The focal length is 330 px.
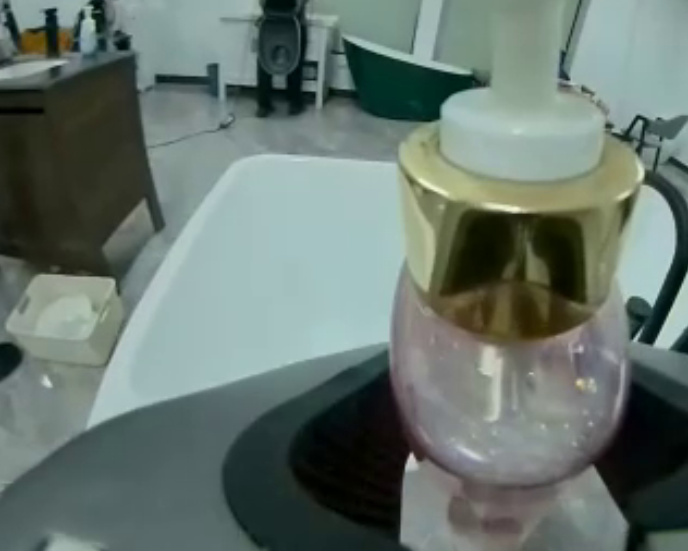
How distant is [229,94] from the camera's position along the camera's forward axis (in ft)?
10.176

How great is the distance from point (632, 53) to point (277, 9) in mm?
3996

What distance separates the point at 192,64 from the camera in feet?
10.506

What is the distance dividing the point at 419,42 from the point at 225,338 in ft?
11.206

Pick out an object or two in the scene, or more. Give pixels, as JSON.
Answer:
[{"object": "pink see-through bottle", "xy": [508, 369]}]

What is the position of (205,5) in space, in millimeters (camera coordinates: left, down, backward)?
(1662, -2509, -2804)

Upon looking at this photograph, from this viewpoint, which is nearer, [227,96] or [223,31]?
[223,31]

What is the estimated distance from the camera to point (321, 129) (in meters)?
2.581

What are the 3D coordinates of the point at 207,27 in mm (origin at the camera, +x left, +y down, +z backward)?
(1620, -2342, -2945)

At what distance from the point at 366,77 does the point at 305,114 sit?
633mm

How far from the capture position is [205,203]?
0.711 meters

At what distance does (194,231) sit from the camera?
646 millimetres

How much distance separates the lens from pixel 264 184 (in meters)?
0.870

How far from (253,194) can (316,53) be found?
2.505m

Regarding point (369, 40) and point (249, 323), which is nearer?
point (249, 323)

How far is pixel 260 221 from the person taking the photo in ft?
2.815

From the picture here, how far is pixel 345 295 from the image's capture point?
1033 millimetres
